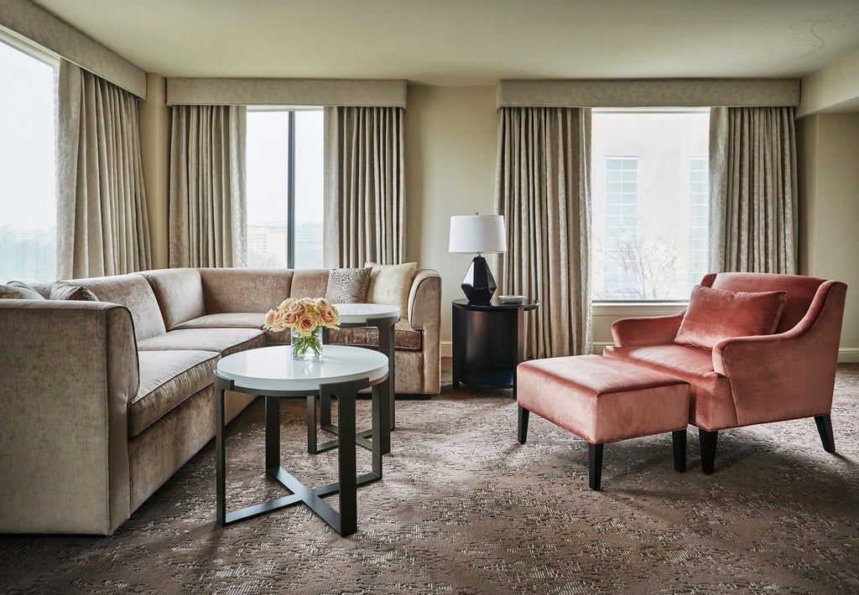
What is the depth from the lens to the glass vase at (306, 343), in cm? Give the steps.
Edge pixels: (290, 343), (322, 343)
Physical span across the view ≈ 12.4 cm
Apparent span = 322 − 290 = 32 px
Focal length ≈ 600 px
Distance = focal length × physical span / apparent span = 600 × 12.4 / 32 = 232.5 cm
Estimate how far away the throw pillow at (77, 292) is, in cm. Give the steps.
Edge pixels: (49, 297), (98, 298)
Physical span across the view ≈ 21.7 cm
Apparent span = √((98 − 49)² + (298 − 297)²) = 49 px
Distance = focal length × physical span / apparent span = 600 × 21.7 / 49 = 265.7 cm
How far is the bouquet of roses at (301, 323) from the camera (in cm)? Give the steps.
Edge pixels: (262, 324), (340, 324)
Physical span across the view ≈ 29.4 cm
Apparent span = 340 − 262 = 78 px
Distance = focal length × physical span / apparent span = 600 × 29.4 / 78 = 226.2 cm
